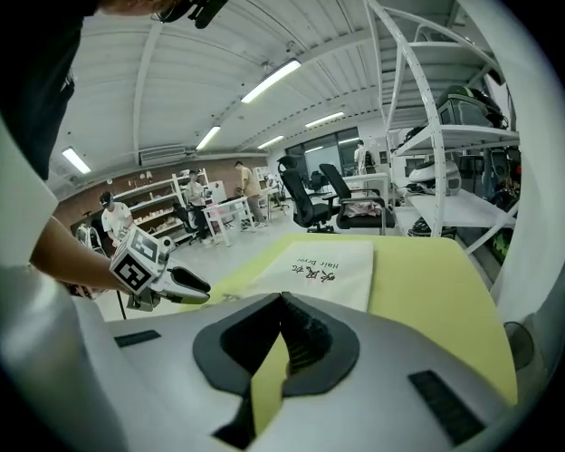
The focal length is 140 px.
Is the surface at (327,283) set back farther from the camera than the surface at (311,245)?
Answer: no
Is the surface at (236,152) out past 8.7 m from the camera?
Answer: no
Range to the surface at (280,235)?
Answer: approximately 2.47 m
